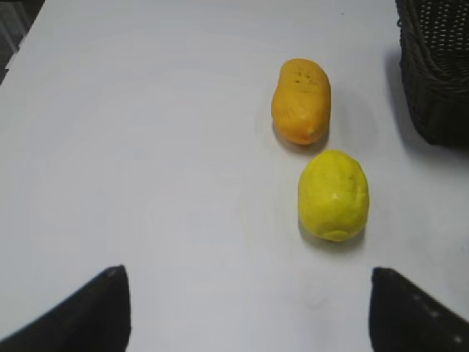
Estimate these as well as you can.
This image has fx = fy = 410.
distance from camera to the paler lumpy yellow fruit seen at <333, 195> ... 29.1 cm
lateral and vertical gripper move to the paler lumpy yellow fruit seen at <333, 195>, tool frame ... 6.2 cm right, 3.4 cm down
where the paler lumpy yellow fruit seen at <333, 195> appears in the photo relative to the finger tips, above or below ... above
